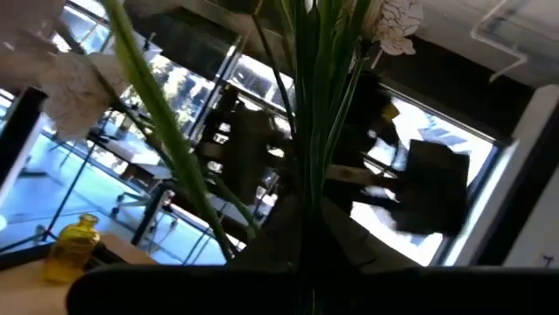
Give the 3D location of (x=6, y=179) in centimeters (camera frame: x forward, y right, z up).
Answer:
(167.5, -165.0, -11.6)

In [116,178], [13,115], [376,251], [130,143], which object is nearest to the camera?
[376,251]

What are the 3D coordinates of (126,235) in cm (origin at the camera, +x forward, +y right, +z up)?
(245.7, -136.7, -66.0)

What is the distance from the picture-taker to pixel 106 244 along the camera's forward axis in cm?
69.3

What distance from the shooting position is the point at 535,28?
7.372 ft

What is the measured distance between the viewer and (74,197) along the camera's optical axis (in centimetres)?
262.7

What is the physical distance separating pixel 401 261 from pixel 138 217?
3205mm

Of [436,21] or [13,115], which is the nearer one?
[13,115]

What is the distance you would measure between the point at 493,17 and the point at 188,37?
3170mm

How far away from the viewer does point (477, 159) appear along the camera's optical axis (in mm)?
3157

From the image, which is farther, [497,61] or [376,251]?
[497,61]

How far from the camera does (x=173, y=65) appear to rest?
3.512 metres

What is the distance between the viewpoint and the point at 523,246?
8.904 ft

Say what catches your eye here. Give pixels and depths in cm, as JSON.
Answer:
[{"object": "yellow vase", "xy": [72, 248], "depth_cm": 52.7}]

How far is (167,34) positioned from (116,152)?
2309 mm

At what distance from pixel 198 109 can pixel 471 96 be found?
3.089 metres

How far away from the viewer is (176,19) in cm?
350.6

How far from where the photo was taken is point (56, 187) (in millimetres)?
2627
